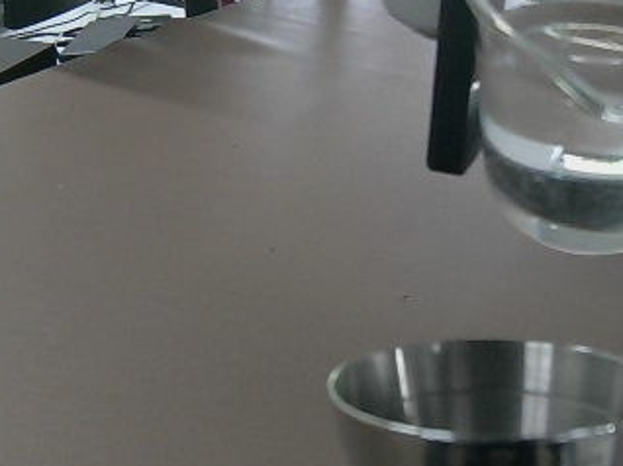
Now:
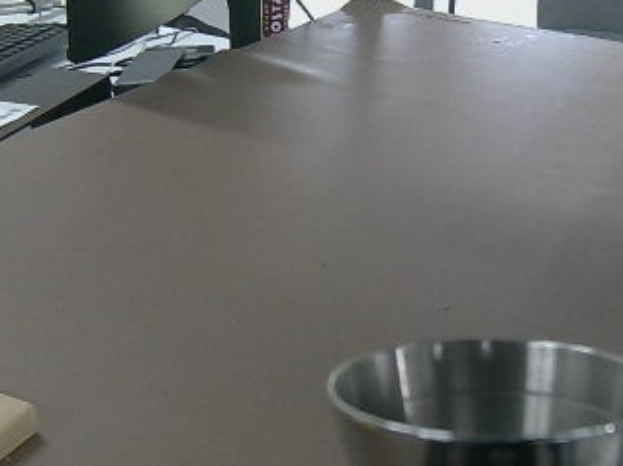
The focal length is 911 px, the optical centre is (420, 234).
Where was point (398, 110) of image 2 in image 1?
[362, 83]
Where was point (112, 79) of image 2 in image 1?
[59, 49]
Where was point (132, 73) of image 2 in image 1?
[80, 43]
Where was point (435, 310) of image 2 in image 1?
[394, 299]
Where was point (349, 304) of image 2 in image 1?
[298, 293]
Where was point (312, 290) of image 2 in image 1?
[257, 277]
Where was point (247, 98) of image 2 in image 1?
[200, 69]
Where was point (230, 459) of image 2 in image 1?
out of view
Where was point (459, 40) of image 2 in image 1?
hidden
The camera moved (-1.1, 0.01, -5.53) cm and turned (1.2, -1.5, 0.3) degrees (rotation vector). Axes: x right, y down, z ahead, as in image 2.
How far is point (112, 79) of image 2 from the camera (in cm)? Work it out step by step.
Same point in image 1: (59, 49)
Lens distortion: small
With the camera's turn undone = (59, 49) rotated by (-1.2, 1.5, -0.3) degrees = (87, 72)
Shift in x = 87 - 112 = -25 px
Pixels from centre = 87 - 420 = -333 px
Depth = (focal length × move right - pixels from centre × move ahead) / shift = (911 × (-1.1) - (-333) × (-5.53)) / (-25) = (-1002.1 - 1841.49) / (-25) = -2843.59 / (-25) = 113.7 cm
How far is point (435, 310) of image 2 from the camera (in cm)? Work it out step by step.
Same point in image 1: (394, 299)
Lens distortion: small
With the camera's turn undone = (394, 299) rotated by (-1.2, 1.5, -0.3) degrees = (418, 318)
Shift in x = 418 - 435 = -17 px
Pixels from centre = 418 - 420 = -2 px
Depth = (focal length × move right - pixels from centre × move ahead) / shift = (911 × (-1.1) - (-2) × (-5.53)) / (-17) = (-1002.1 - 11.06) / (-17) = -1013.16 / (-17) = 59.6 cm
